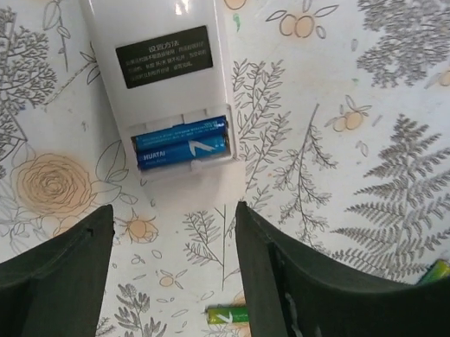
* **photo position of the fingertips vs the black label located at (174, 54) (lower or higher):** lower
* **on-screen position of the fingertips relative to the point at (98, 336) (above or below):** above
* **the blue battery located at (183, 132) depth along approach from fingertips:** 32 mm
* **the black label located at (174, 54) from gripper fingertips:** 66 mm
